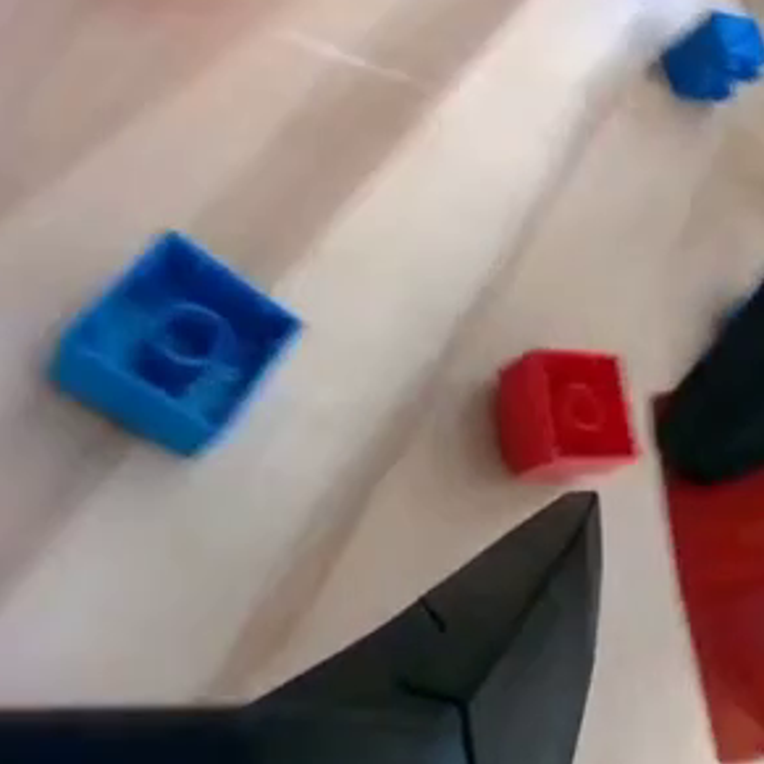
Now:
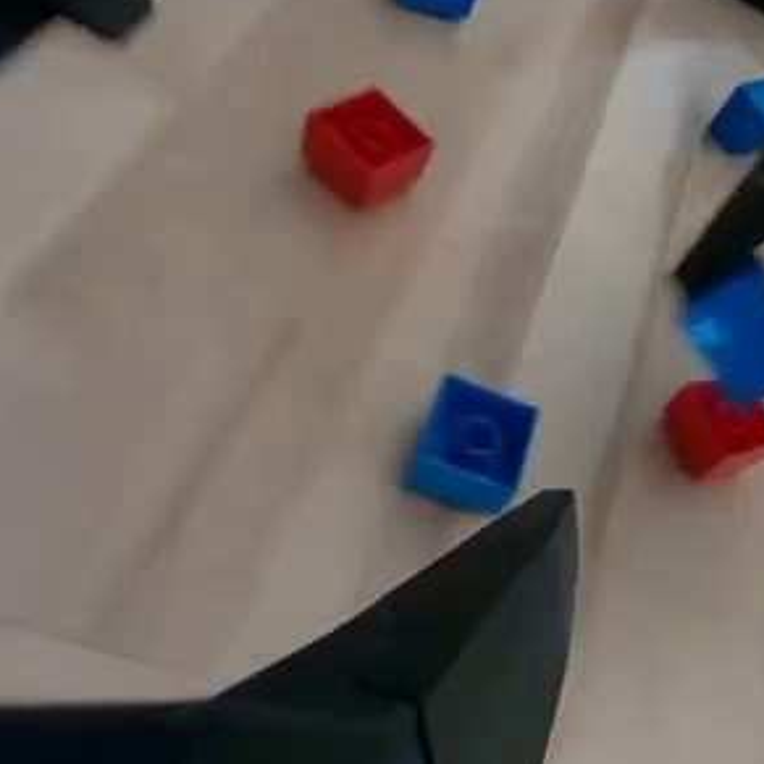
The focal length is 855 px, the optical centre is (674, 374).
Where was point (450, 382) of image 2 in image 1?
[170, 243]
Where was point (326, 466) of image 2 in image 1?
out of view
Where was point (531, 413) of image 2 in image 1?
[286, 327]
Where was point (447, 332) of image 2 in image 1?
[218, 176]
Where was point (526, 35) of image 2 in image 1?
out of view
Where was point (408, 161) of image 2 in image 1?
out of view
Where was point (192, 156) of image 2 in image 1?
out of view
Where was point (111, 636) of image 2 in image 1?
out of view
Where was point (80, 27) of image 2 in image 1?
out of view
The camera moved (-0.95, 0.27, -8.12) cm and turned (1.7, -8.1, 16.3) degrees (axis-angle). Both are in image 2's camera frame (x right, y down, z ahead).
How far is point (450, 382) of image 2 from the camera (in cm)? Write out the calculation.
Same point in image 1: (170, 243)
Lens distortion: small
Without the rotation = (170, 243) rotated by (-1.7, 8.1, -16.3) degrees = (309, 396)
Parallax in x = 309 − 450 = -141 px
Pixels from centre = 309 − 674 = -365 px
Depth = (focal length × move right − pixels from centre × move ahead) ÷ parallax = (855 × (-0.95) − (-365) × (-8.12)) ÷ (-141) = (-812.25 − 2963.8) ÷ (-141) = -3776.05 ÷ (-141) = 26.8 cm
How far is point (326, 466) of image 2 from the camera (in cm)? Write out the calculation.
Same point in image 1: out of view, so can't triangulate
Estimated depth ≈ 25.4 cm
